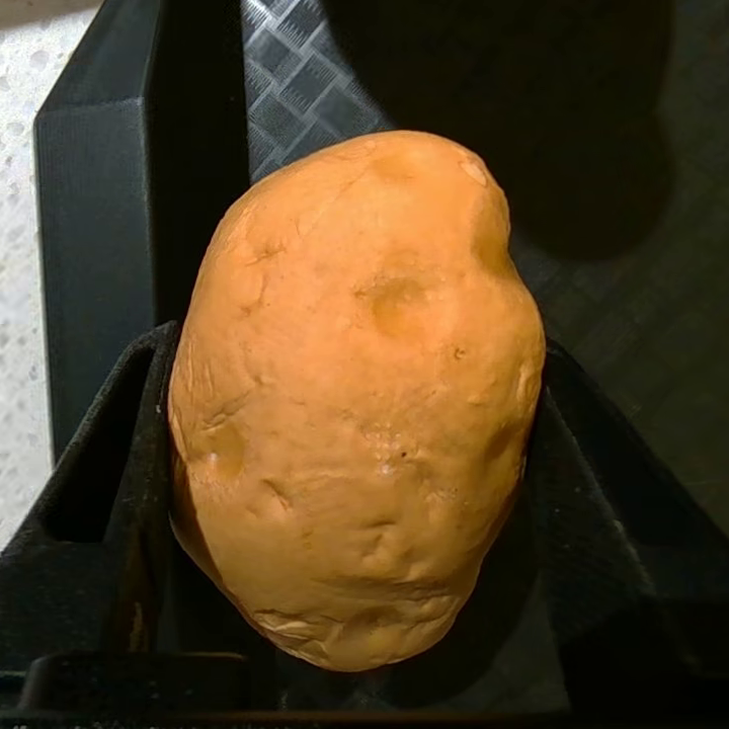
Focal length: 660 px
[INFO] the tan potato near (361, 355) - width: 5.1cm.
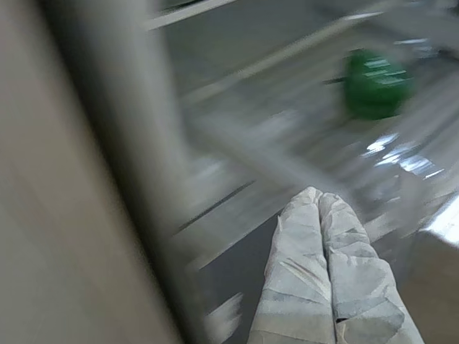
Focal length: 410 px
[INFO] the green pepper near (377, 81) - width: 8.4cm.
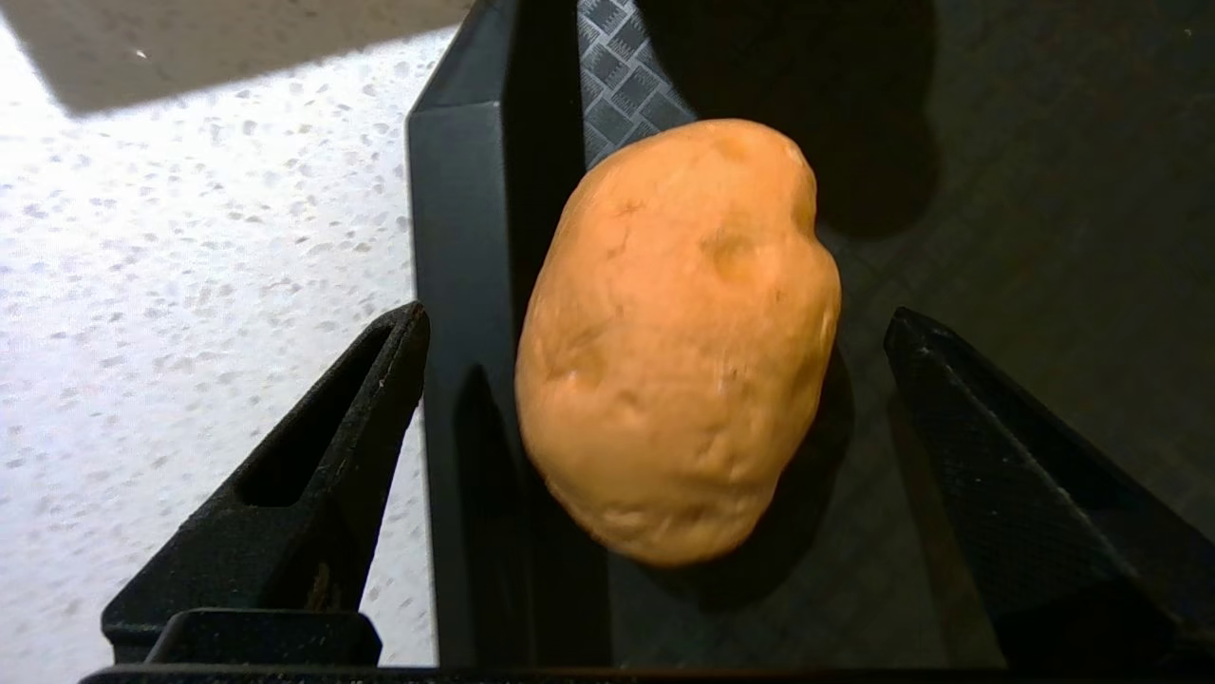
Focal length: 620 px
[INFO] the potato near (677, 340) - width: 5.9cm.
